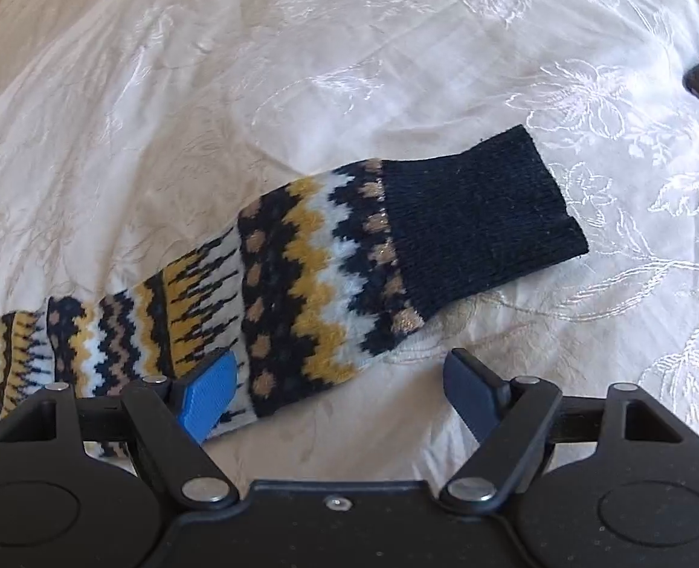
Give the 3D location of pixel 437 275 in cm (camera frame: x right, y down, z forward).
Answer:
(3.1, -0.3, 15.7)

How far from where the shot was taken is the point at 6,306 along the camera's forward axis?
0.363m

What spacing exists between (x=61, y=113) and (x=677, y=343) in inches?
27.94

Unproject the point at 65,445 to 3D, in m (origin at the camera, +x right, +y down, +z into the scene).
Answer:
(-0.049, 0.029, 0.064)

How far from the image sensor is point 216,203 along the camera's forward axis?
0.250m

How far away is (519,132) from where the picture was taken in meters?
0.170

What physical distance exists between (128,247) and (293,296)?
7.53 inches

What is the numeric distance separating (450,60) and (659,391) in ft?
0.669

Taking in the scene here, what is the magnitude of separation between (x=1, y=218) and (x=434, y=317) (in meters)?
0.531

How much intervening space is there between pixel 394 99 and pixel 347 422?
16.7 cm

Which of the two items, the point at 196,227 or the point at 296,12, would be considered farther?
the point at 296,12

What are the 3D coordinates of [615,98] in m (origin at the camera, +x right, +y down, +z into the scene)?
(0.133, -0.089, 0.181)

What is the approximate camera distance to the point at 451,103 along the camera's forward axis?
8.57 inches

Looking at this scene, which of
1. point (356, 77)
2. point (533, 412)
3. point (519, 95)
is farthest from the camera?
point (356, 77)

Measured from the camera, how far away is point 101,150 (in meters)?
0.410

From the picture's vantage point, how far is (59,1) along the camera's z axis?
0.782 m

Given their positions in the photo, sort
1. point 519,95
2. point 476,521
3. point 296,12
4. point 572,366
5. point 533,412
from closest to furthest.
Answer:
point 476,521 → point 533,412 → point 572,366 → point 519,95 → point 296,12

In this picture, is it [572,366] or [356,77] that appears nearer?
[572,366]

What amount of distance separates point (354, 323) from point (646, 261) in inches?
4.37

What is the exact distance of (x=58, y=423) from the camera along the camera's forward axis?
0.229 feet

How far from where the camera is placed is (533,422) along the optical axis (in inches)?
2.98

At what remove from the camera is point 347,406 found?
0.534 ft

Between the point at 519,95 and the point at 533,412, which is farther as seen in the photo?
the point at 519,95
